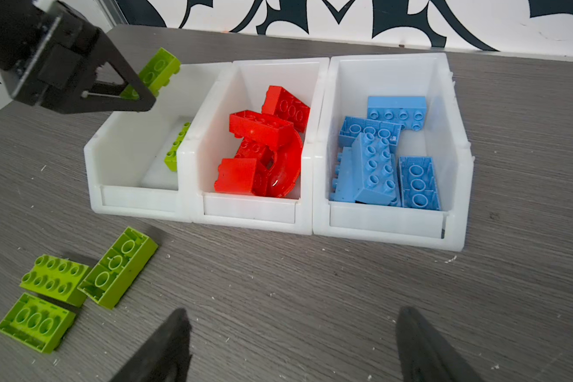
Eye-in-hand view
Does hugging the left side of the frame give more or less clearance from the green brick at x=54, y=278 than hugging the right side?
less
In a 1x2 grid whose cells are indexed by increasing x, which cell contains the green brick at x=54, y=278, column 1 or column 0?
column 0
